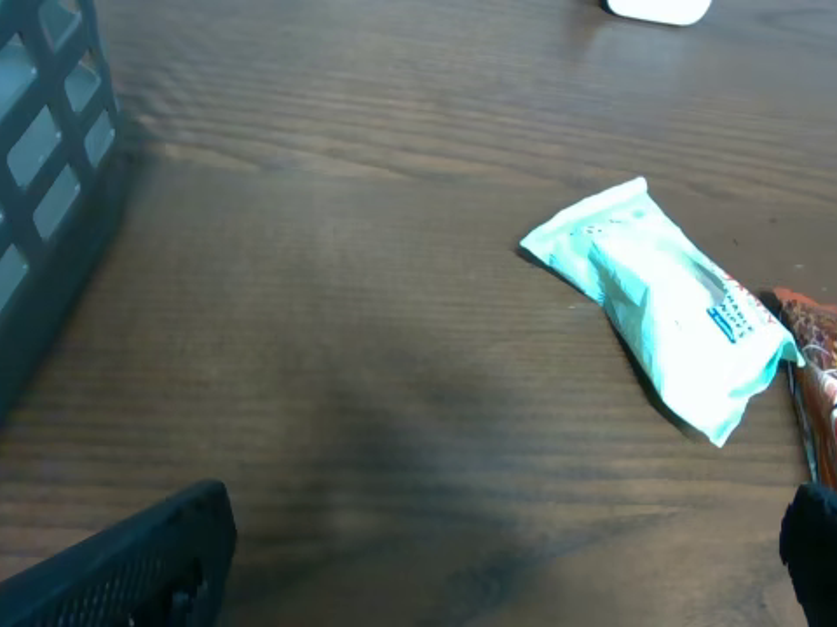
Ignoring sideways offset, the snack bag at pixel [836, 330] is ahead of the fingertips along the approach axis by 15.5 cm.
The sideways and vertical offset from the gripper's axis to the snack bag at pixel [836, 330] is 15.0 cm to the right and 4.6 cm down.
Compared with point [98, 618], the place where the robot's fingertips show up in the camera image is higher.
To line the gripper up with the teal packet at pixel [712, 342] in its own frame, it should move 8.5 cm to the right and 3.9 cm down.
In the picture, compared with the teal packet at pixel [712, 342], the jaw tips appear lower.
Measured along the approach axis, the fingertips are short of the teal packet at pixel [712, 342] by 13.0 cm.
